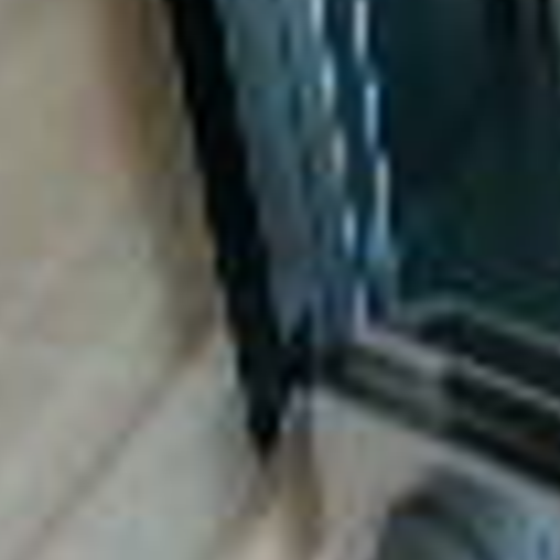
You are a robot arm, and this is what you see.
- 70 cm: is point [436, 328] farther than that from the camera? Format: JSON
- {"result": false}
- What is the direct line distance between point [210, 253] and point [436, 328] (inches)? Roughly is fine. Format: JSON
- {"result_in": 2}
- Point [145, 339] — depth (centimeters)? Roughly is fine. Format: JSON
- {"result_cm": 28}
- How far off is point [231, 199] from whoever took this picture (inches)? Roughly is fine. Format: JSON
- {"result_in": 10}
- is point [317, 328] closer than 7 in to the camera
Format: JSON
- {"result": false}
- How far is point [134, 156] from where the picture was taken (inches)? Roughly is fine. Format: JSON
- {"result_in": 10}
